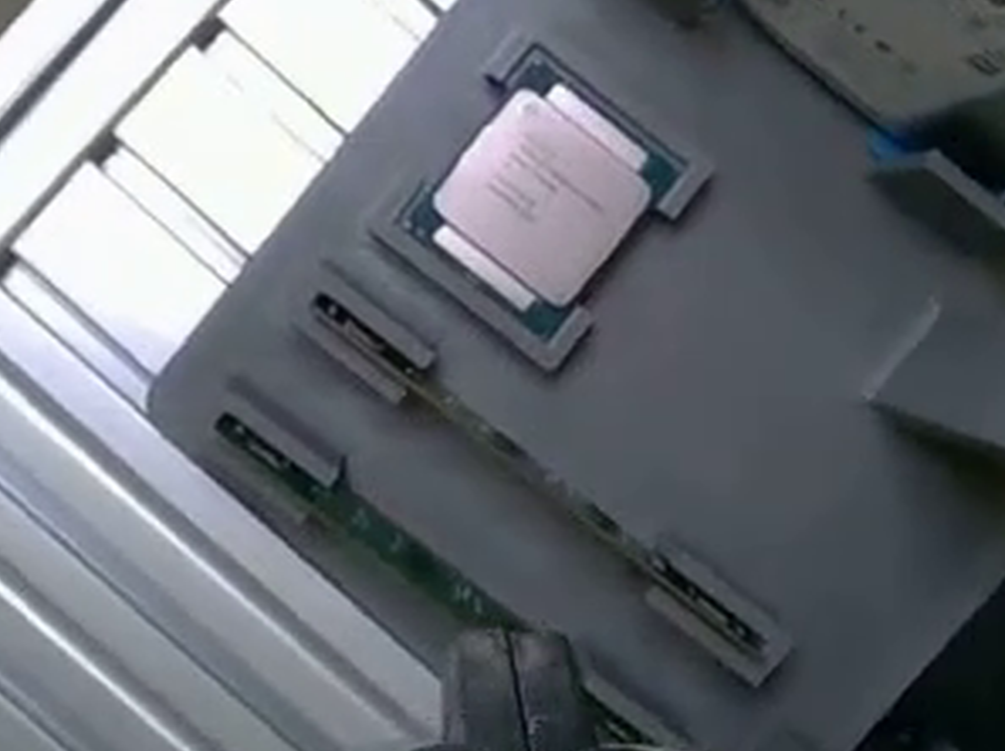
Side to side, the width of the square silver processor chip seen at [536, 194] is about 4 centimeters.
